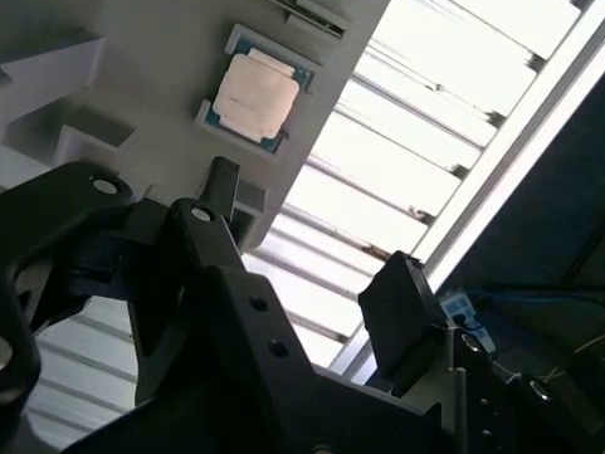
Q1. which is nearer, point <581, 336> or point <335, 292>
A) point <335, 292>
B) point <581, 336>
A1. A) point <335, 292>

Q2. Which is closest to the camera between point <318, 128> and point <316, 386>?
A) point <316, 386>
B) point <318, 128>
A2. A) point <316, 386>

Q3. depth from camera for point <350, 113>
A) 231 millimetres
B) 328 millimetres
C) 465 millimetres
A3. B) 328 millimetres

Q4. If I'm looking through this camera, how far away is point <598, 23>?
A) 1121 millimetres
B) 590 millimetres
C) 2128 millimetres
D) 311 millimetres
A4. D) 311 millimetres

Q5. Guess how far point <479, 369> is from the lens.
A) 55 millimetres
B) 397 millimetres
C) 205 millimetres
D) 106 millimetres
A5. D) 106 millimetres

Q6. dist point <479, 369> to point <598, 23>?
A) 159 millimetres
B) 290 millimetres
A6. B) 290 millimetres

